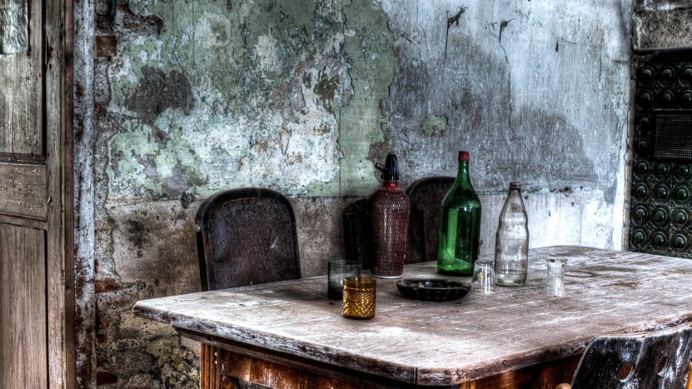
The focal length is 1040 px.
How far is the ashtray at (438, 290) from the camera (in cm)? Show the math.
Endpoints: (396, 286), (471, 288)
Real size ~ 21.5 cm
Size in the image = sqrt((471 - 396)**2 + (288 - 286)**2) = 75 px
Distance = focal length * real size / size in the image = 1040 * 21.5 / 75 = 298.1 cm
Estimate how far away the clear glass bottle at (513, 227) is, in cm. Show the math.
Endpoints: (514, 182), (510, 285)
Real size ~ 33.0 cm
Size in the image = sqrt((514 - 510)**2 + (285 - 182)**2) = 103 px
Distance = focal length * real size / size in the image = 1040 * 33.0 / 103 = 333.2 cm
